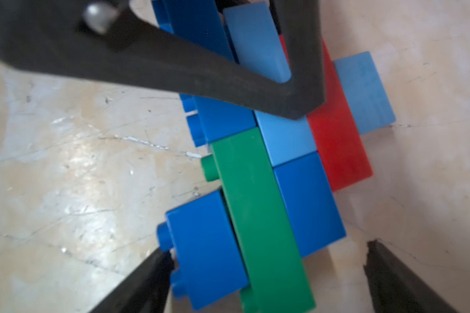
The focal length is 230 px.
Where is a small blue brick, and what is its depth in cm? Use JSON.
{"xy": [195, 231], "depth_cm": 8.0}
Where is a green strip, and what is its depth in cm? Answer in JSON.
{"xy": [279, 296], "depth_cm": 8.0}
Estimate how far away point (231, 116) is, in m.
0.09
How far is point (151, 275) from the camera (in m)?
0.08
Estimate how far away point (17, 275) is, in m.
0.10
